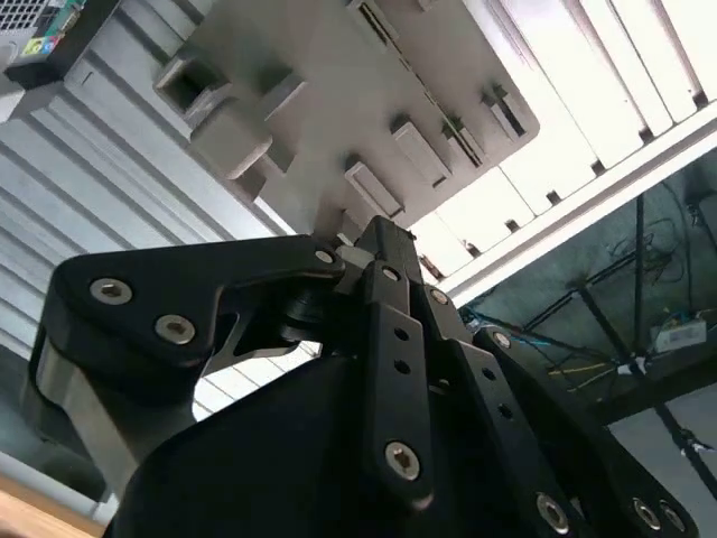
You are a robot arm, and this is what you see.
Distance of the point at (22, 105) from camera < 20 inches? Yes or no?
yes
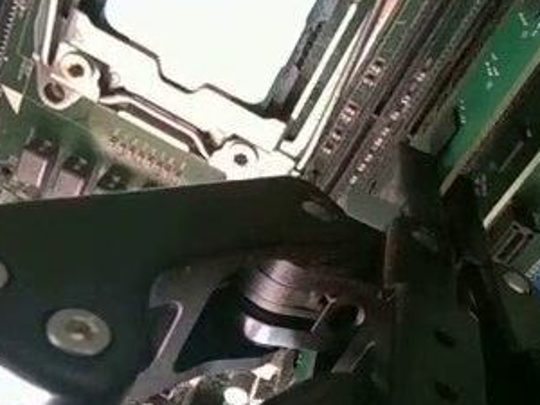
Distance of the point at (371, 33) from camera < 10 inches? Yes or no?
yes
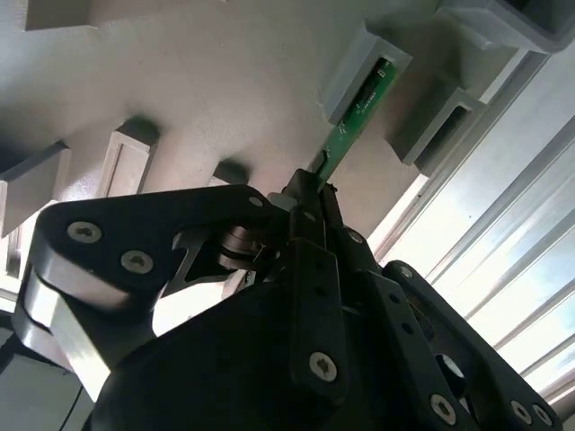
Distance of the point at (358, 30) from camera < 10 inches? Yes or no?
yes
